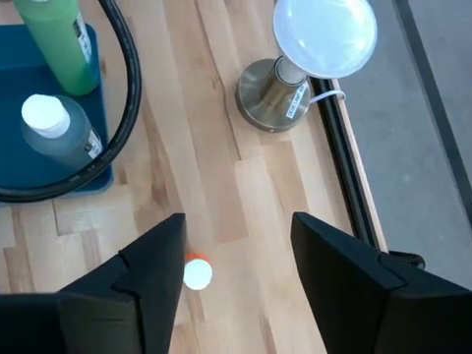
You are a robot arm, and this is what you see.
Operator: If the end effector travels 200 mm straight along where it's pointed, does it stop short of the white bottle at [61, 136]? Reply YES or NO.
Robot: NO
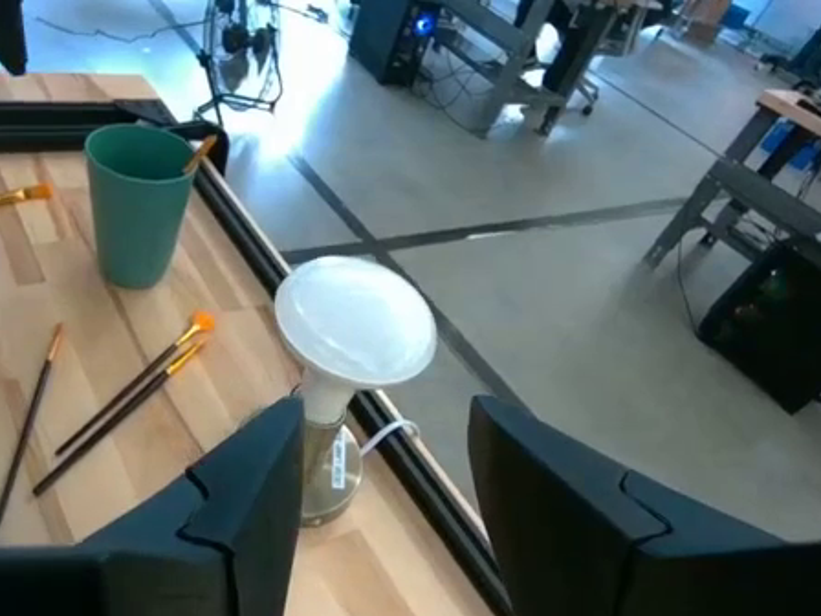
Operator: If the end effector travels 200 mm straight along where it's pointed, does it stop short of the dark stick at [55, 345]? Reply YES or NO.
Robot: YES
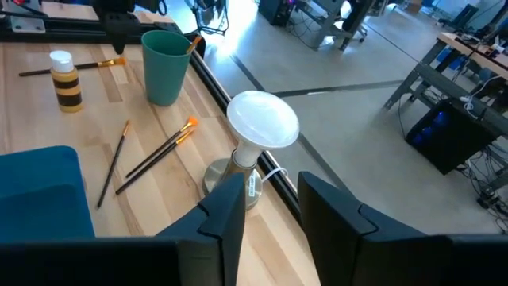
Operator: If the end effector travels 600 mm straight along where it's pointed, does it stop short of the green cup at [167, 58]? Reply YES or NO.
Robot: NO
